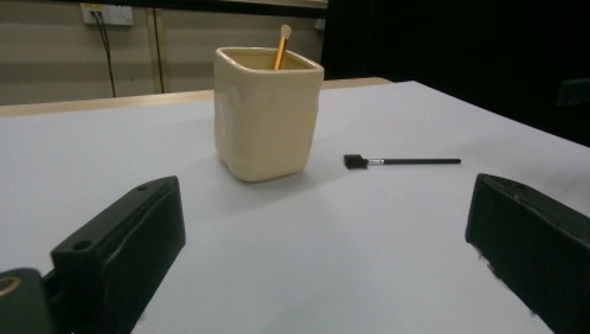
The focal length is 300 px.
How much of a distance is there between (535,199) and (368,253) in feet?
0.588

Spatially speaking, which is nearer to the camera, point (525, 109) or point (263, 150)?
point (263, 150)

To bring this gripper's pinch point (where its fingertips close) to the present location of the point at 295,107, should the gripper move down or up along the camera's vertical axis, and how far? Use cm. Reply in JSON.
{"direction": "up", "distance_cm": 5.9}

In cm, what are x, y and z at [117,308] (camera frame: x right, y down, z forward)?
(-3.5, 2.8, 5.9)

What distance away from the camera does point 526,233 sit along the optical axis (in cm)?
6.6

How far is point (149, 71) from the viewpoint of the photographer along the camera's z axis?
1367mm

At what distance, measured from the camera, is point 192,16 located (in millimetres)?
1367

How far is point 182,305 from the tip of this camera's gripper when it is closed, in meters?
0.128

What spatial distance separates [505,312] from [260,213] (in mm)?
193

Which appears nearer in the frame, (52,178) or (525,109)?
(52,178)

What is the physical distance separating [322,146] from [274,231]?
0.537ft

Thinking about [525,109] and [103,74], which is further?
[103,74]

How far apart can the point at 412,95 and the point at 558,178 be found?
30.1 centimetres

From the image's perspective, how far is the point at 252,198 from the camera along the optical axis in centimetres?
27.6

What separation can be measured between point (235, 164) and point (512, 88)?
1.108 m

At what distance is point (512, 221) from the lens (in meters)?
0.070

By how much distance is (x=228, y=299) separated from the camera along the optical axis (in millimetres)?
188

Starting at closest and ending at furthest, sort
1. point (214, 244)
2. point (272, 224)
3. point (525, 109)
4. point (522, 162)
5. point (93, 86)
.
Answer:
point (214, 244)
point (272, 224)
point (522, 162)
point (525, 109)
point (93, 86)

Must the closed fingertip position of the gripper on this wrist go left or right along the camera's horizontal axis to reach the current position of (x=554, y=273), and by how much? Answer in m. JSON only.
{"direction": "right", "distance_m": 0.043}

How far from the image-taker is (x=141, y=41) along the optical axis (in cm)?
128.6

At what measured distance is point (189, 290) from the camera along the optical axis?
0.191 metres

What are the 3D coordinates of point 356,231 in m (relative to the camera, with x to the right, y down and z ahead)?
(0.052, 0.055, 0.256)

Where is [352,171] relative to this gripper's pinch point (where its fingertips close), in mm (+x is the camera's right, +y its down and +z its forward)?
(54, -2, 223)

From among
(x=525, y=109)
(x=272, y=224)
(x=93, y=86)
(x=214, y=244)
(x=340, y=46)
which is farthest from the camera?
(x=340, y=46)

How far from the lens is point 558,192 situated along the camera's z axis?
35.6 centimetres

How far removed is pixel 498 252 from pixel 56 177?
32.5 centimetres

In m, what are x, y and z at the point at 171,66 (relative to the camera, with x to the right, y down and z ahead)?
(-0.585, -0.477, 1.421)
